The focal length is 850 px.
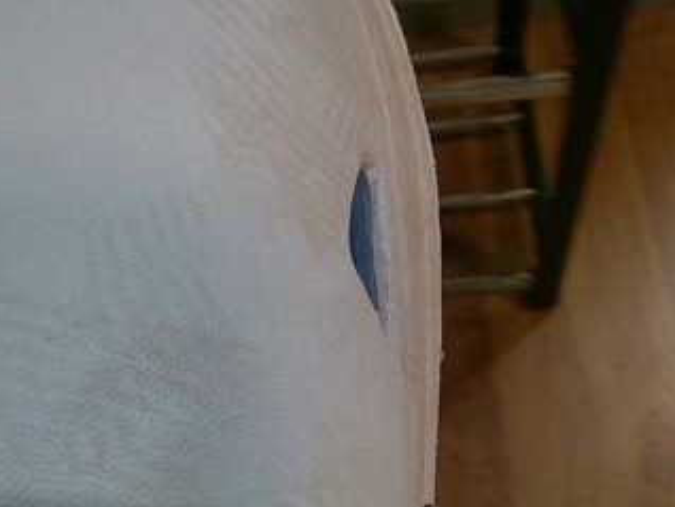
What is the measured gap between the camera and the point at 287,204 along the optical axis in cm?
8.4

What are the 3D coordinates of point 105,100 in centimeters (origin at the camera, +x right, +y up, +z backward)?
(-2.2, 1.4, -8.1)

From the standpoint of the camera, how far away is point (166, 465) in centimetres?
6.4

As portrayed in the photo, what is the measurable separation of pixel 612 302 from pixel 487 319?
8.3 centimetres

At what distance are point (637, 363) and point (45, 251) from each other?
0.52m

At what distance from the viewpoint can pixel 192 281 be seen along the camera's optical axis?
74 millimetres

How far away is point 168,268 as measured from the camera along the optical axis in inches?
2.89

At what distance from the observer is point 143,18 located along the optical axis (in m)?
0.09

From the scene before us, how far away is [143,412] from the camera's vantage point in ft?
0.22

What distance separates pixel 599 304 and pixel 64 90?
0.52 m

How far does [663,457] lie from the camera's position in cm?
50.4

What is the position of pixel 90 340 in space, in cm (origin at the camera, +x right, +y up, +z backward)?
(-2.0, -0.7, -6.8)

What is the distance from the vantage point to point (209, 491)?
65 millimetres

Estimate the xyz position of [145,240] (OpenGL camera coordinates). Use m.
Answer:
(-0.017, 0.001, -0.074)

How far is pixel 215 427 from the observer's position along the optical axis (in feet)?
0.22

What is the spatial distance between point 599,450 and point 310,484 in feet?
1.57
